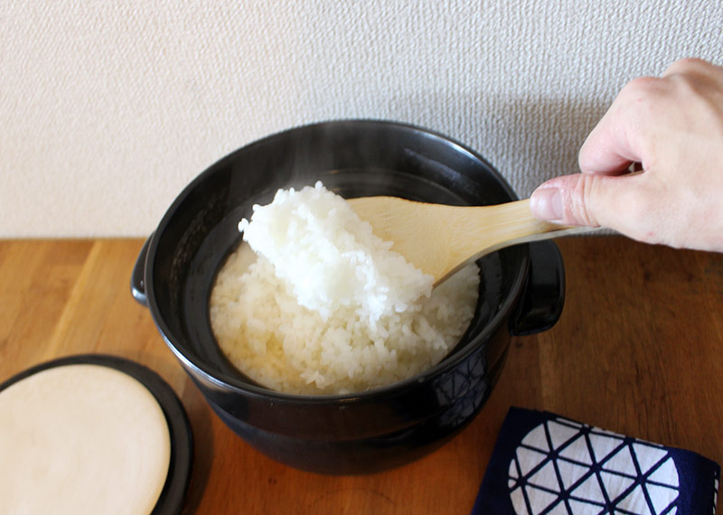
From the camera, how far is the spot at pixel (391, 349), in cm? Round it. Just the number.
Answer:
48
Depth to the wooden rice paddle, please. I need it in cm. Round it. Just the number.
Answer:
50
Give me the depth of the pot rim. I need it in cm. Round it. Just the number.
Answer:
42
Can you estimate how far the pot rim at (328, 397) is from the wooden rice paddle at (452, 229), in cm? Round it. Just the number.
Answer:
13
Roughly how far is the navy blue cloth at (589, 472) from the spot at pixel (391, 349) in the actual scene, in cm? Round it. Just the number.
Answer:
13
